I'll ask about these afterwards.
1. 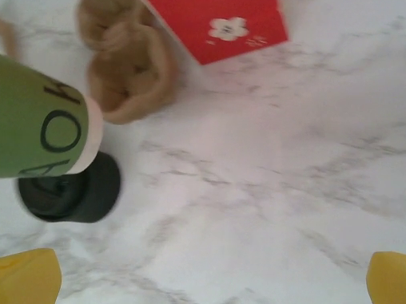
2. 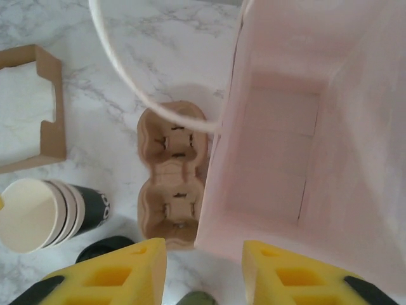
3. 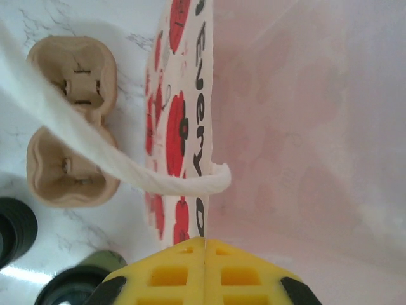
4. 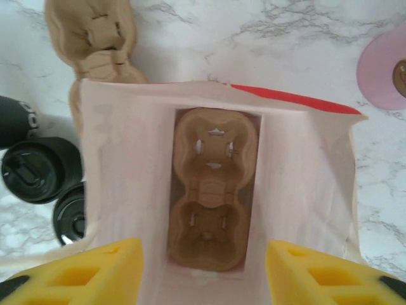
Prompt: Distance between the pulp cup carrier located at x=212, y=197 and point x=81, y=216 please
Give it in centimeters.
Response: 15.5

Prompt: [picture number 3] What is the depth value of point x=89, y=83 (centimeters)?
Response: 34.9

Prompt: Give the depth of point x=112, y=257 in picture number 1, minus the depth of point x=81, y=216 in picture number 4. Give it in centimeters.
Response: 10.7

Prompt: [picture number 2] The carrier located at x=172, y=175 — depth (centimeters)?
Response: 35.6

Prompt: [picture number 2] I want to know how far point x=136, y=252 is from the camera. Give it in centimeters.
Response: 7.8

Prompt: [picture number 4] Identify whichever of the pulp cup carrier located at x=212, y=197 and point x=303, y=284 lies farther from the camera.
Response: pulp cup carrier located at x=212, y=197

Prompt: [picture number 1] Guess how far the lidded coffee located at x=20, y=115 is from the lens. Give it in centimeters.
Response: 16.8

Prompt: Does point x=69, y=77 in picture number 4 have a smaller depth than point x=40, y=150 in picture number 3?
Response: No.

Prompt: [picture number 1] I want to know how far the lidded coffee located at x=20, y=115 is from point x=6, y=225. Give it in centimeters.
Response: 35.4

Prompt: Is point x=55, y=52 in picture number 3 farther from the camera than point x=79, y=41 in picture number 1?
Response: No.

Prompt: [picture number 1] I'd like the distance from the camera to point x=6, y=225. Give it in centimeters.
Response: 44.8

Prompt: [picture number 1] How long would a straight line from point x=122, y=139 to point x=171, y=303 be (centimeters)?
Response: 19.9

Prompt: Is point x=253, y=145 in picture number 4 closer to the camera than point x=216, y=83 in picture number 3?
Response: Yes.

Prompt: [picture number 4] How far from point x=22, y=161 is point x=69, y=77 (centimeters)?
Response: 13.5

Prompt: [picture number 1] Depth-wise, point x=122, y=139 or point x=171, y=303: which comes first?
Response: point x=171, y=303

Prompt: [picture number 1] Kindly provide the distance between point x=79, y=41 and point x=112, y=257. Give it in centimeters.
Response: 33.1

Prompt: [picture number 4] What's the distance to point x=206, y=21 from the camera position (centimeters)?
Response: 34.4

